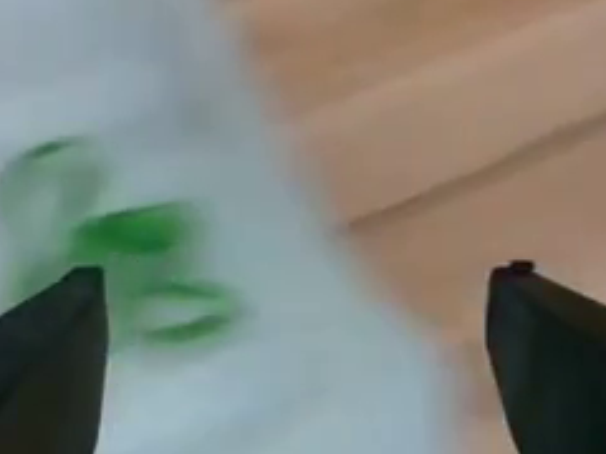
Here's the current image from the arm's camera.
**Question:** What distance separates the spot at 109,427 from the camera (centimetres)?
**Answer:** About 24 centimetres

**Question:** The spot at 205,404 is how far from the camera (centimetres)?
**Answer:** About 25 centimetres

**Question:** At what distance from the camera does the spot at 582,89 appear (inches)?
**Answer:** About 11 inches

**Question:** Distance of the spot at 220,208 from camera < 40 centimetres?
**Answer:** Yes

